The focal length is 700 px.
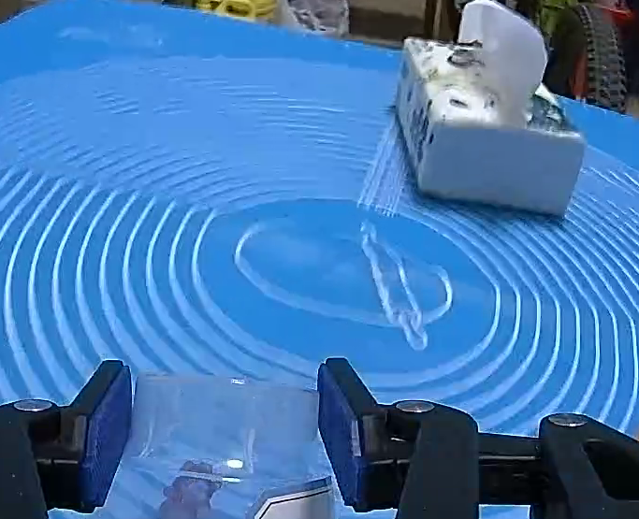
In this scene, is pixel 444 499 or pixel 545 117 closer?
pixel 444 499

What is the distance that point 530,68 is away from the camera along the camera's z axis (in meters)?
0.35

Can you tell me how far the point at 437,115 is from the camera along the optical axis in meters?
0.36

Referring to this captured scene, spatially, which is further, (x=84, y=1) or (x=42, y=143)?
(x=84, y=1)

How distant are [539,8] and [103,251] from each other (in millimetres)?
999

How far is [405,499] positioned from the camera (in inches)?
3.03

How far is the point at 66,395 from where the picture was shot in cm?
22.4

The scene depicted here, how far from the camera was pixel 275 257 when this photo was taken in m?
0.31

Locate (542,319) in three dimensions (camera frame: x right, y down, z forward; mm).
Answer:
(102, 28, 307)

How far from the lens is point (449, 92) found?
1.239ft

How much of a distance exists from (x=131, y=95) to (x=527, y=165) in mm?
254

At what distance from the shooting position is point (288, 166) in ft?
1.27

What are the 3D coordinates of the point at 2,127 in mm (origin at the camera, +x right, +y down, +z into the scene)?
(-185, -77, 376)

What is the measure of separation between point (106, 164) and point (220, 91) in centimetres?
13.3

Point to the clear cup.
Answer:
(220, 473)

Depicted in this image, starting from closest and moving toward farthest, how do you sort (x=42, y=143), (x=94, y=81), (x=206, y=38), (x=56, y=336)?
(x=56, y=336) → (x=42, y=143) → (x=94, y=81) → (x=206, y=38)

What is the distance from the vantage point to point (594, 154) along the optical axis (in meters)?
0.48

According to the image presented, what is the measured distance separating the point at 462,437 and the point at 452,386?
174 mm
